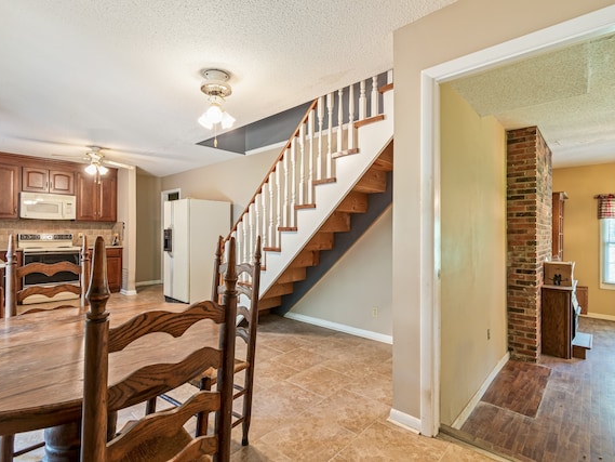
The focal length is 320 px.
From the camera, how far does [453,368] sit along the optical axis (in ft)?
7.60

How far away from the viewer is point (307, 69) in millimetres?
2498

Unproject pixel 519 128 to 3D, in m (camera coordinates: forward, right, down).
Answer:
(3.57, 2.30, -1.12)

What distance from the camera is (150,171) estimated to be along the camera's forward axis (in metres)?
6.38

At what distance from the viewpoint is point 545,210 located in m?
3.95

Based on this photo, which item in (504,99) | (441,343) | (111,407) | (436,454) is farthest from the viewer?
(504,99)

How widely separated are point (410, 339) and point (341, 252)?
2.10 metres

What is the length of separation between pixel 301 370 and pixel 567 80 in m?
2.96

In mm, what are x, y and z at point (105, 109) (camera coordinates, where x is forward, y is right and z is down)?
(3145, -2039, -1220)

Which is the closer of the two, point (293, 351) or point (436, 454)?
point (436, 454)

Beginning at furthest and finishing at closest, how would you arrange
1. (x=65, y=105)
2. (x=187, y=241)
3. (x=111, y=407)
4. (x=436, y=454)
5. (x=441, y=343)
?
(x=187, y=241), (x=65, y=105), (x=441, y=343), (x=436, y=454), (x=111, y=407)

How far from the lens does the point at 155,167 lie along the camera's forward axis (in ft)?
19.6

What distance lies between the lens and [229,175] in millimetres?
5562

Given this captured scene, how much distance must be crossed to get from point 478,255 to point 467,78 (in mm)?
1454

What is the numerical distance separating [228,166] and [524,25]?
4.66 metres

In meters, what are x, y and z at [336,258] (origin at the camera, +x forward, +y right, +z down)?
(4.04, 0.36, 0.34)

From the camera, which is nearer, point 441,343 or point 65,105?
point 441,343

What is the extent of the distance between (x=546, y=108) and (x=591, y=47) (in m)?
1.24

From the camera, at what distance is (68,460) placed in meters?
1.12

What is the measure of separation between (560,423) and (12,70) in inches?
194

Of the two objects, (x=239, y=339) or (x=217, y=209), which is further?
(x=217, y=209)

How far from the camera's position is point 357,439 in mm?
1892

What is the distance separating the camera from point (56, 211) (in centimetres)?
520
